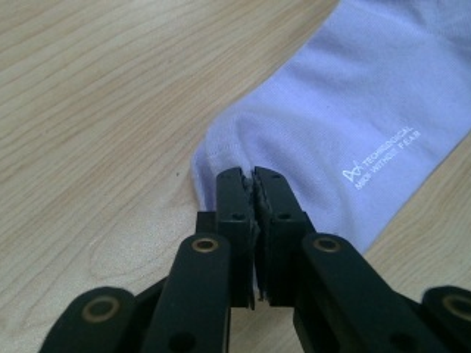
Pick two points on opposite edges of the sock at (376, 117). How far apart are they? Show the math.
True size ≈ 8.5 cm
Edge pixels: (303, 46), (432, 171)
Apparent size = √((432 - 303)² + (171 - 46)²) = 180 px
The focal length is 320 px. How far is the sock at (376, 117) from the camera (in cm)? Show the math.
Distance from the camera = focal length · true size / apparent size = 320 · 8.5 / 180 = 15.1 cm
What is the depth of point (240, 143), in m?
0.112
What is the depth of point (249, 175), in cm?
10.3
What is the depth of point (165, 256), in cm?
12.9
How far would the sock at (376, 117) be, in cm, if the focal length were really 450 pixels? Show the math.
Distance from the camera = focal length · true size / apparent size = 450 · 8.5 / 180 = 21.2 cm
